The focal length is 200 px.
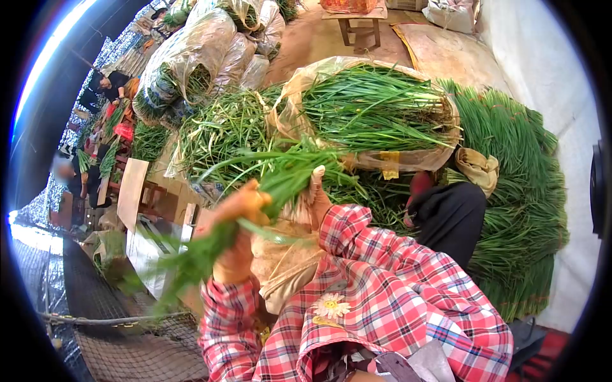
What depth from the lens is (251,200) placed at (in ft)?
0.68

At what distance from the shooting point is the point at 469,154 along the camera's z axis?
0.52 meters

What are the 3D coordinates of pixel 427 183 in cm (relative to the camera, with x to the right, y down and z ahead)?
(48.4, -2.5, 69.3)

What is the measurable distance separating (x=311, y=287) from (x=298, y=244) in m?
0.16

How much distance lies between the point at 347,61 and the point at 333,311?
0.74 m

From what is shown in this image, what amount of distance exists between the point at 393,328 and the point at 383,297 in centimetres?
4.9

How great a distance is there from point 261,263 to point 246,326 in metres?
0.17

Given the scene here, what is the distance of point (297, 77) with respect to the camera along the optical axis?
1.887 ft

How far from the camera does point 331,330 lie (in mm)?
165

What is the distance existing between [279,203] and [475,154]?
707 millimetres

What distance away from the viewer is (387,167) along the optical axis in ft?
1.80

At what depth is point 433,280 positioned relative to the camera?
0.693 feet

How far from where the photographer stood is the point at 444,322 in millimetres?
119

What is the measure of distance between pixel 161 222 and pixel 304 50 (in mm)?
1668

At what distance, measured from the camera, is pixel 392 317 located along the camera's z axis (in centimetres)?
17.2

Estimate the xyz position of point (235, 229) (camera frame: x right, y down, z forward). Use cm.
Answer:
(-8.0, 4.4, 20.2)

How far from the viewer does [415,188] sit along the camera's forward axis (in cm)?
67.7

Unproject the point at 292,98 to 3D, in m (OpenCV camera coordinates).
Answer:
(-0.057, -0.326, 0.645)
